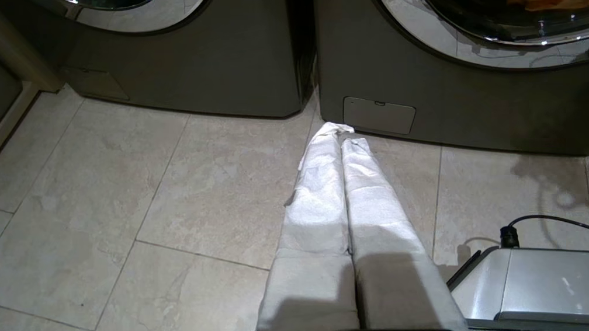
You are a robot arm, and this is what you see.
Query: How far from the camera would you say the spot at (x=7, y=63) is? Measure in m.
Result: 1.311 meters
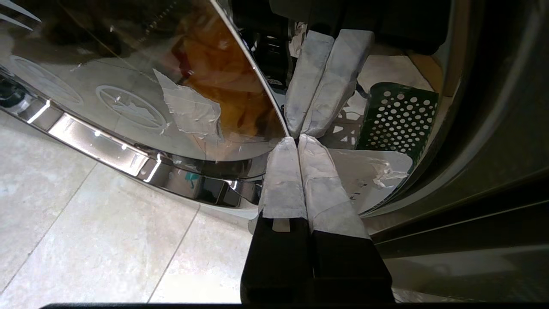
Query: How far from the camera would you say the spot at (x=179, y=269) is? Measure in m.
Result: 0.782 meters
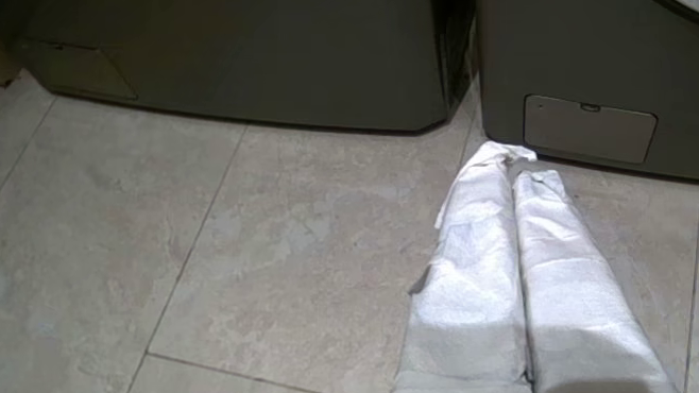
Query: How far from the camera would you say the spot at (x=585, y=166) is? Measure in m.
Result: 1.055 meters
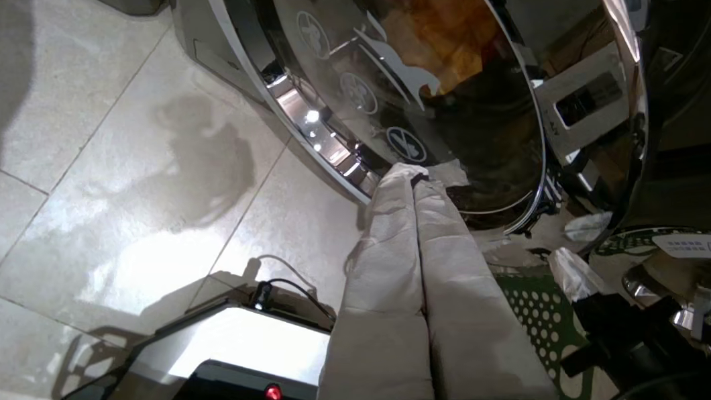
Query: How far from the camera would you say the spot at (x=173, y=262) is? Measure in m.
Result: 1.037 meters
